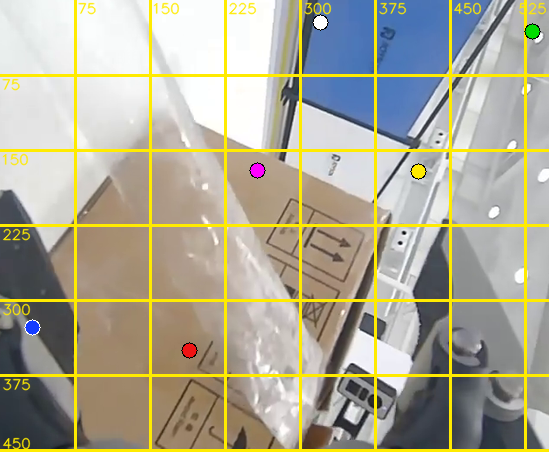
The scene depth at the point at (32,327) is 8 cm.
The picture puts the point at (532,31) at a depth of 547 cm.
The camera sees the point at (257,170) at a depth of 26 cm.
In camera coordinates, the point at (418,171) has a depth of 587 cm.
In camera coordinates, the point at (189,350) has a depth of 21 cm.
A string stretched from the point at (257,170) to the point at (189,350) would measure 11 cm.
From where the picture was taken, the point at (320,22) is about 268 cm away.
